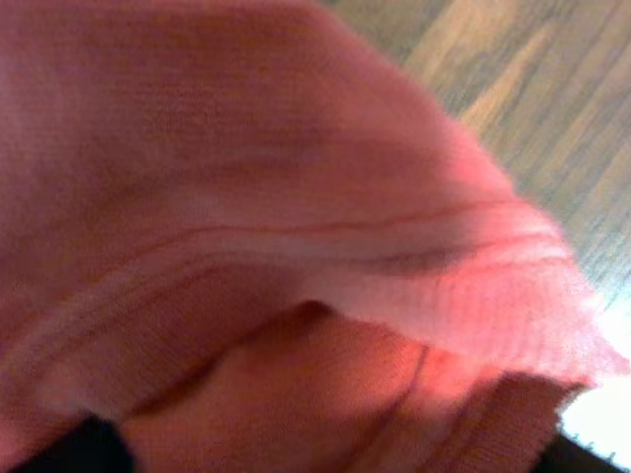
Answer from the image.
Next: the point at x=401, y=364 or the point at x=571, y=124, which is closer to the camera? Answer in a sentence.

Looking at the point at x=401, y=364 and the point at x=571, y=124, what sits nearer the lens is the point at x=401, y=364.

Next: the point at x=630, y=279 or the point at x=405, y=304, which is closer to the camera? Answer in a sentence.

Looking at the point at x=630, y=279 and the point at x=405, y=304, what sits nearer the lens is the point at x=405, y=304.

Can you tell how far the point at x=214, y=90 is from the camera? Answer in a sentence.

The estimated depth of the point at x=214, y=90 from the camera is 3.4 inches.

